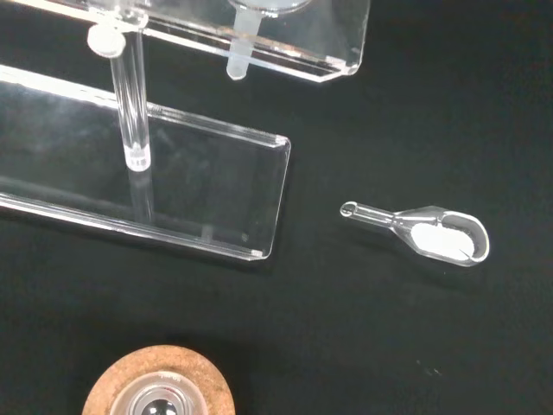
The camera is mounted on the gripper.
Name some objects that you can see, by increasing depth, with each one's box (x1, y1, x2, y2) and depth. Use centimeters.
glass weighing funnel: [9, 0, 371, 82]; 19.2 cm
glass test tube: [88, 23, 151, 172]; 24.4 cm
clear acrylic rack: [0, 0, 370, 261]; 35.3 cm
glass weighing funnel: [340, 201, 490, 266]; 37.0 cm

